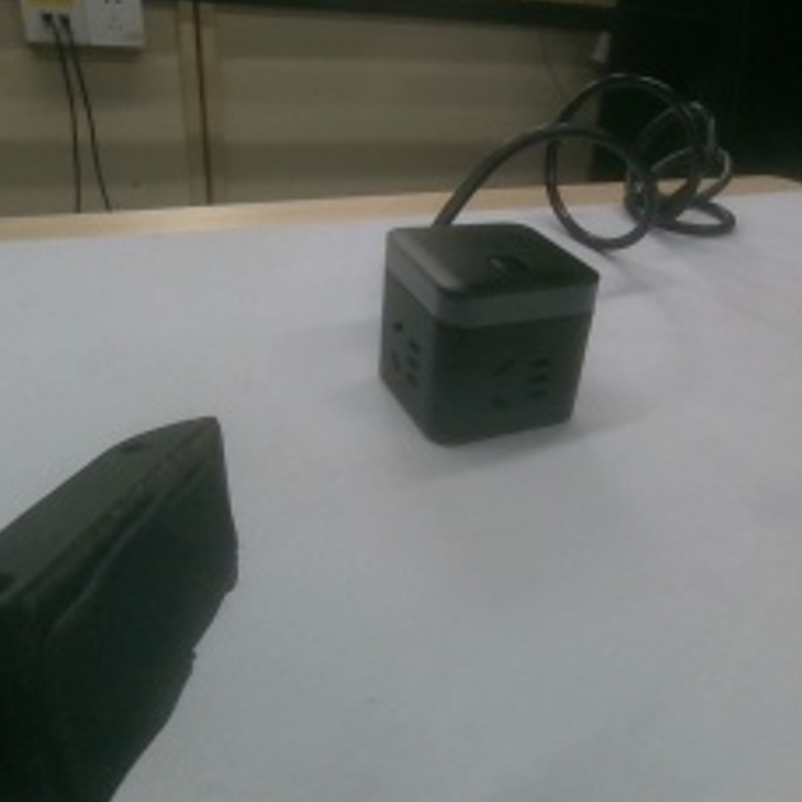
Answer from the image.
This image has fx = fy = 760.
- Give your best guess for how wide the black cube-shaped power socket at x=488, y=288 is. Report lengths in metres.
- My estimate is 0.074 metres.
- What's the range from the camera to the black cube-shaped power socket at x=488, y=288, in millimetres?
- 235 millimetres.
